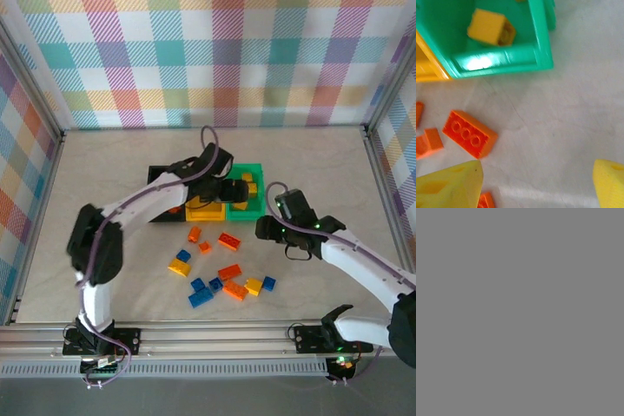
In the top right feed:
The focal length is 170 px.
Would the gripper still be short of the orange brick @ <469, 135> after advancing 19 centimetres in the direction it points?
No.
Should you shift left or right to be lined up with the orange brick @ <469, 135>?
Left.
